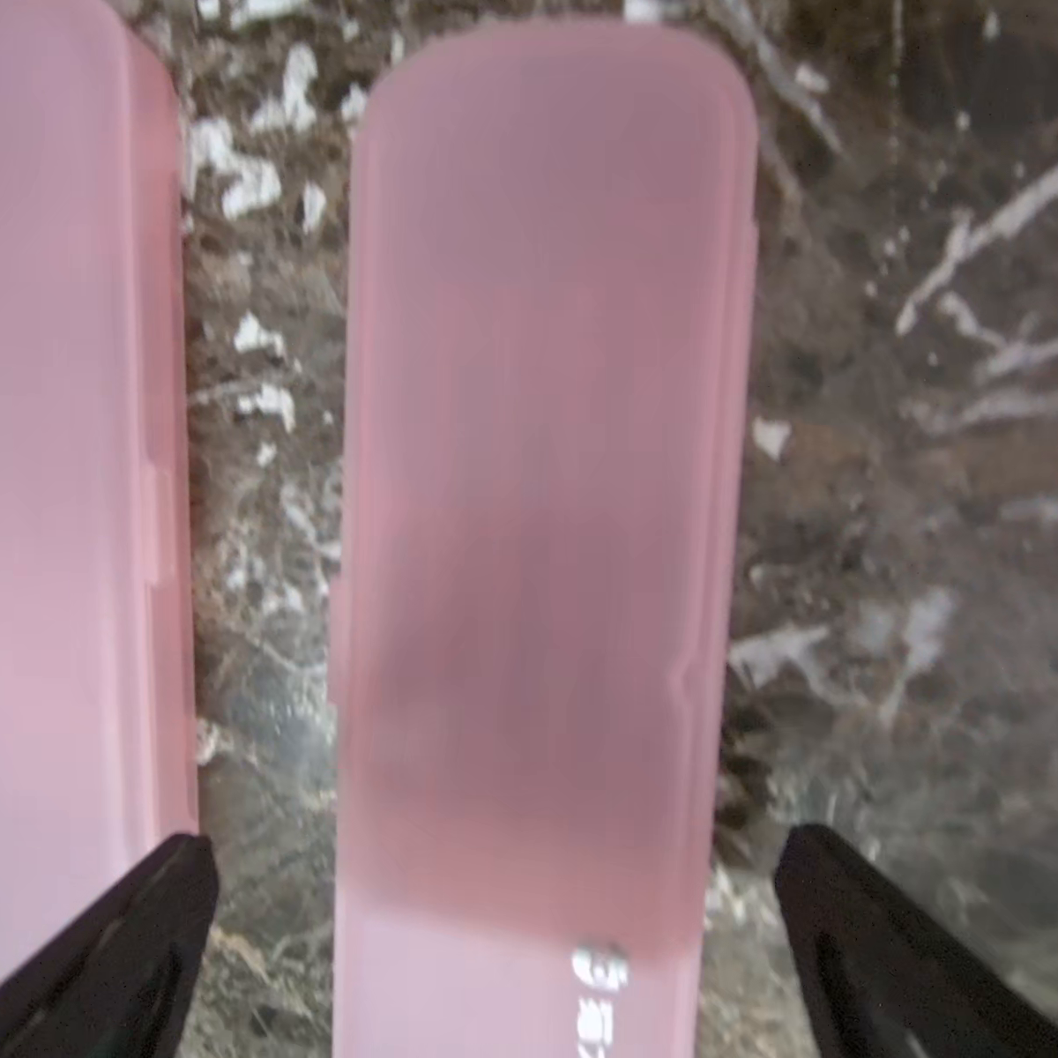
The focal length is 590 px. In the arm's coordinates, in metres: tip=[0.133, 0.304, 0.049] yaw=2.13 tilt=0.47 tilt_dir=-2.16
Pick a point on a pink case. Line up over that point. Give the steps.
Pink case: pixel (555, 170)
Spot straight below the gripper: (511, 802)
Gap right in the picture ~ 0.007 m
Gap up in the picture ~ 0.111 m
Picture right, in the arm's axes = (cos(yaw), sin(yaw)) = (cos(2.13), sin(2.13)) = (-0.531, 0.848)
Picture up, in the arm's axes = (-sin(yaw), cos(yaw)) = (-0.848, -0.531)
Move = gap right * picture right + gap up * picture up = 0.007 * (-0.531, 0.848) + 0.111 * (-0.848, -0.531) = (-0.098, -0.053) m
New position = tip + move = (0.133, 0.304) + (-0.098, -0.053) = (0.035, 0.251) m
Distance to move = sqrt((-0.098)**2 + (-0.053)**2) = 0.111 m
Lined up before moving (within 0.02 m)? 0.111 >= 0.02, so no
